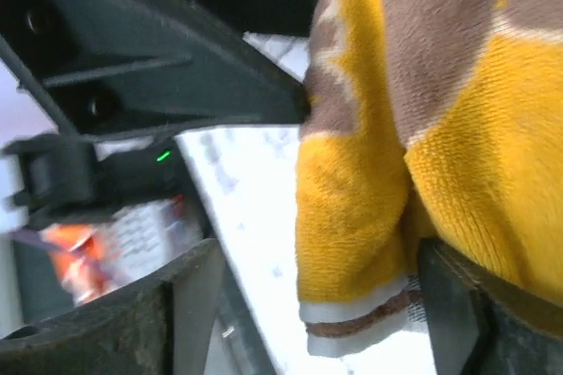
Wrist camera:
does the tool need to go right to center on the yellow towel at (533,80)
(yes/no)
yes
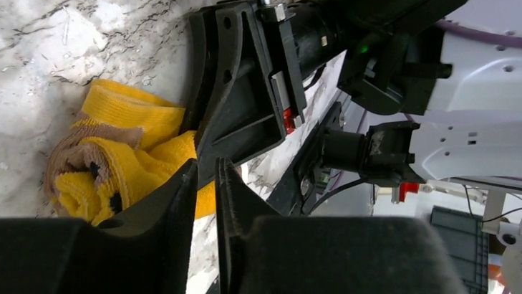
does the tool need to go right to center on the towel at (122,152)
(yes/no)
no
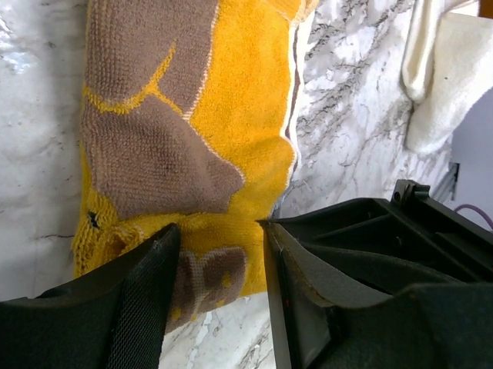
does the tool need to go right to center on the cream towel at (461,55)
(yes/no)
yes
